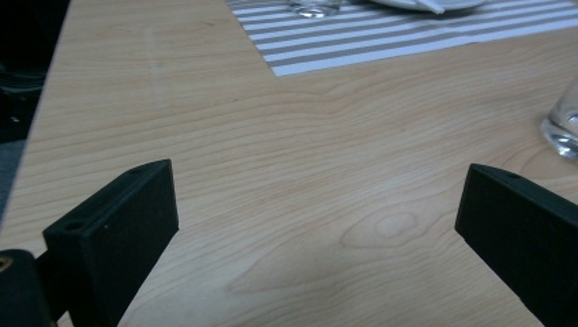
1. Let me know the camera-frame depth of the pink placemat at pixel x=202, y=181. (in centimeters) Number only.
Pink placemat not visible
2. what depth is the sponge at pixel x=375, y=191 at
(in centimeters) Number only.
Not found
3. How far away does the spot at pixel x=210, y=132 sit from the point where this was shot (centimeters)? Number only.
20.0
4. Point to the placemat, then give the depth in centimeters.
x=408, y=37, 30.9cm
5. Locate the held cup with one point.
Not in frame
